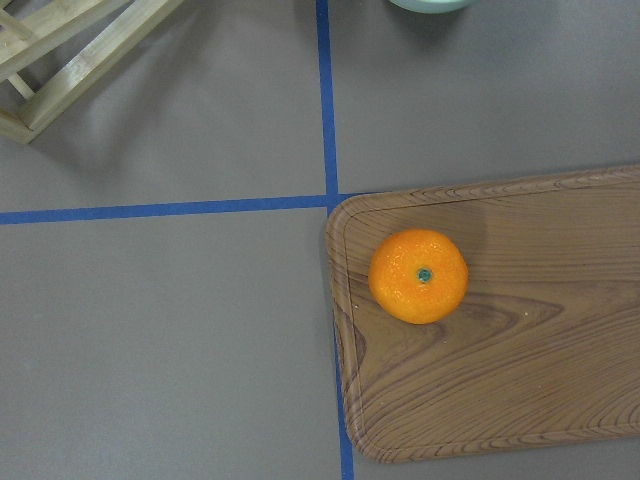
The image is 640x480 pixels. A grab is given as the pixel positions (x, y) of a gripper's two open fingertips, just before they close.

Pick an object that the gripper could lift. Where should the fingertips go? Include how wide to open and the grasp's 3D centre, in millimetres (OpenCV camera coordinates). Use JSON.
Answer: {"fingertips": [[401, 332], [428, 217]], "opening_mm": 90, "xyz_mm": [72, 25, 356]}

